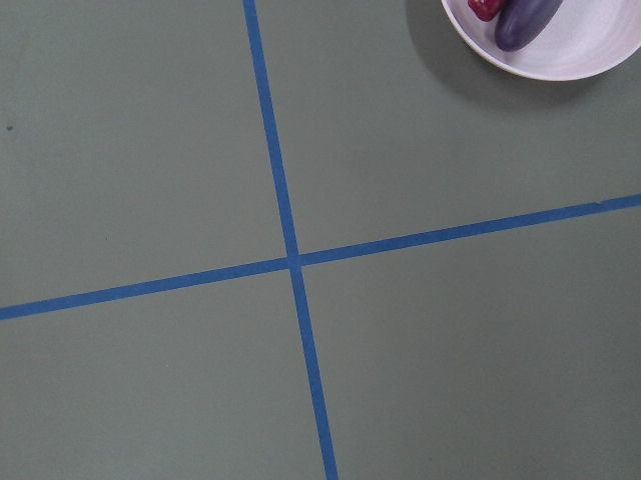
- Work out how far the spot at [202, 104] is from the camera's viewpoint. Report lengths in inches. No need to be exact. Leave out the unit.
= 16
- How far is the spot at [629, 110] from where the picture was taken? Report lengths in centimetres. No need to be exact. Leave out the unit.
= 41
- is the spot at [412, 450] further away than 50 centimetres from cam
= no
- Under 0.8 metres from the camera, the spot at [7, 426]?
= yes
